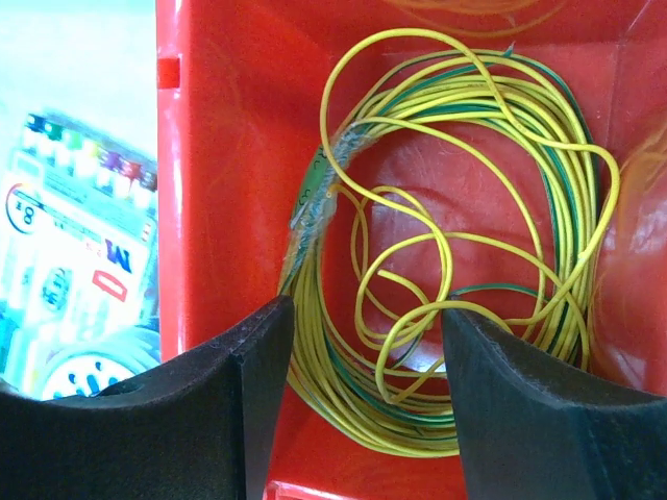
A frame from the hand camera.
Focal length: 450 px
Please determine whether the surface at x=563, y=356 is closer to the camera than the surface at x=10, y=275.

yep

Which is farther away in this picture, the surface at x=554, y=278 or the surface at x=8, y=74?

the surface at x=8, y=74

Measure the straight-line distance from the surface at x=10, y=275 to the surface at x=145, y=127.

about 0.110m

Estimate the depth separation of the surface at x=36, y=42 relative to the surface at x=196, y=435.

about 0.160m

Is the surface at x=145, y=127 more than 0.1m from where the picture was taken?

yep

